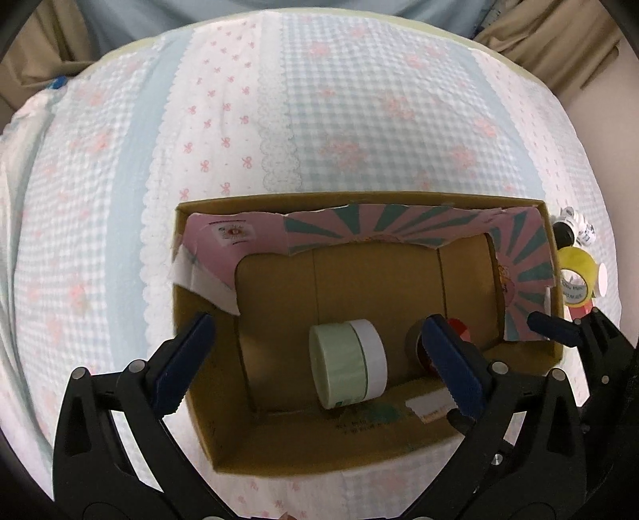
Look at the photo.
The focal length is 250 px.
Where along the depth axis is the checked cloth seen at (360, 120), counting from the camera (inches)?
Roughly 10.6 inches.

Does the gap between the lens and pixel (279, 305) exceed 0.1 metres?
Yes.

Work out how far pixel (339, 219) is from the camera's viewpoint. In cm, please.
Roughly 16.2 centimetres.

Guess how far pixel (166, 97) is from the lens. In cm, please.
Roughly 25.1 centimetres.

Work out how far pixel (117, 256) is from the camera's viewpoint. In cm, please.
Roughly 20.3 centimetres.

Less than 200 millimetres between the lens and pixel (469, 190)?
No.

